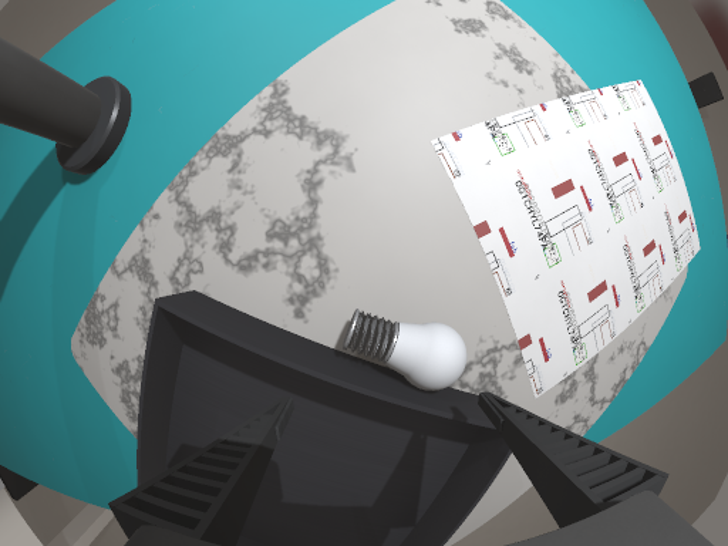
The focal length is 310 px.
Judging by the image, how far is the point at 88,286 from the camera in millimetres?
187

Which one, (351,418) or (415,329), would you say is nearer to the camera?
(415,329)

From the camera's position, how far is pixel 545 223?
0.196m

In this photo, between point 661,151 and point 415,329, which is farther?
point 661,151

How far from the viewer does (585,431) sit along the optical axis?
208 mm

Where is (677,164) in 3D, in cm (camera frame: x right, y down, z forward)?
(35.5, -12.3, 19.9)

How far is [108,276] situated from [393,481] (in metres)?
0.278

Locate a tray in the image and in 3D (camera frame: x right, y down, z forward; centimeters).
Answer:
(332, 434), at (-2.3, 11.4, 19.5)

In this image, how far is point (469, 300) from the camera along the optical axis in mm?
197

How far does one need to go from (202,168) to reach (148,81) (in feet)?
0.376

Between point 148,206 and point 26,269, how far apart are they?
20.3 centimetres

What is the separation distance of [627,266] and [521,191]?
13.3cm

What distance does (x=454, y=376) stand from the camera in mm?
159

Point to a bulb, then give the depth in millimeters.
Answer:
[410, 349], 161 millimeters

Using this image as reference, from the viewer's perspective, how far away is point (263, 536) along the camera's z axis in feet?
0.654

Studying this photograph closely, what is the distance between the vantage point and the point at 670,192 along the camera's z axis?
0.657 ft

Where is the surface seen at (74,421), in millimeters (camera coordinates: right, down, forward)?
(-305, 156, 191)

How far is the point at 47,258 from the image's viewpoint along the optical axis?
0.183m

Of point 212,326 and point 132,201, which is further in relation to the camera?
point 132,201
